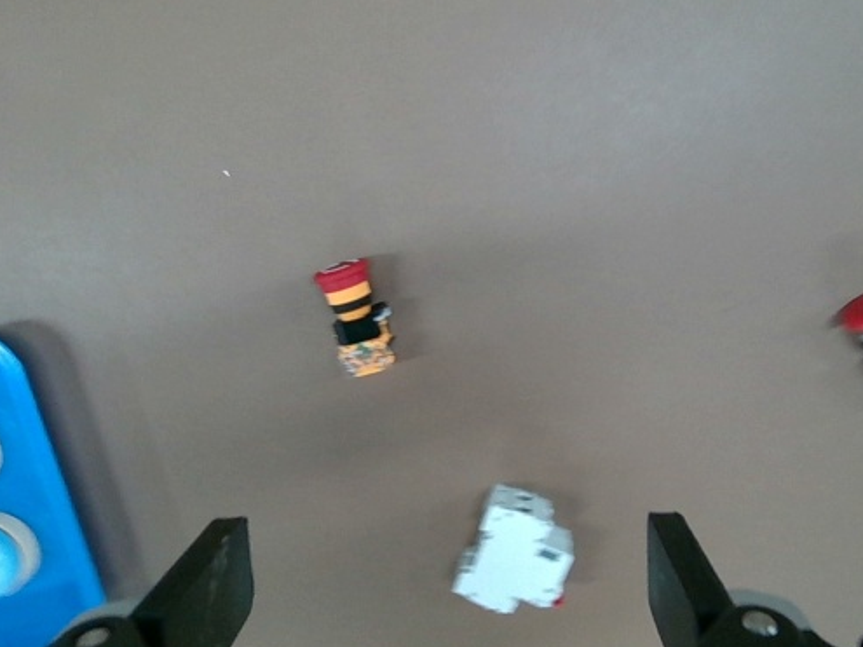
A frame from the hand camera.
Operator: the white block, width
Robot: 7.0 cm
Operator: How far is the white block from where the picture was taken?
Robot: 47.0 cm
